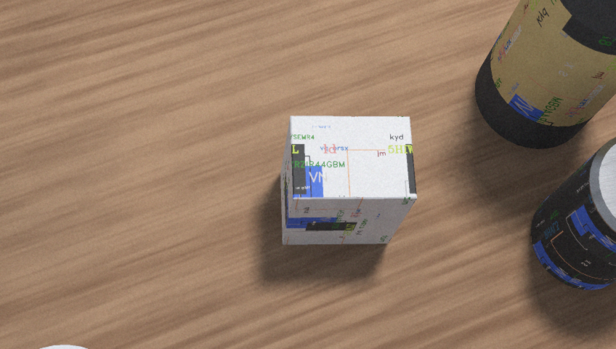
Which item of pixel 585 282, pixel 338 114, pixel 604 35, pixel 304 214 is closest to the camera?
pixel 604 35

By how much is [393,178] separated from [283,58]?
0.172 metres

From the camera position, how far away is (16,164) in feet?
1.877

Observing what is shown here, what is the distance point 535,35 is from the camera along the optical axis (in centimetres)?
51.3

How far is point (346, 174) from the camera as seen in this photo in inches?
19.26

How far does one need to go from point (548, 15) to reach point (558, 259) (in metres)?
0.164

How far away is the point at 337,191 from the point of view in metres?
0.485

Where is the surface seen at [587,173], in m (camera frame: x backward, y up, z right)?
(-0.497, 0.001, 0.167)

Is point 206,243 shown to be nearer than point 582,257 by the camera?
No

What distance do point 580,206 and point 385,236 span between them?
0.421 ft

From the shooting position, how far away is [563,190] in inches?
21.12

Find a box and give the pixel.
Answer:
(346, 179)

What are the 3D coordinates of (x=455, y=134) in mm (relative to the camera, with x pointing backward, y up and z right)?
(-612, 29, 108)

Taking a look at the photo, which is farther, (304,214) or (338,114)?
(338,114)

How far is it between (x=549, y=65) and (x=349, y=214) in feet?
0.511

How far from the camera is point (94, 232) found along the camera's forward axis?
0.560m

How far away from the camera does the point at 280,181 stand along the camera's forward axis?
0.585 m

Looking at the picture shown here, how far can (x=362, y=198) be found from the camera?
485 mm
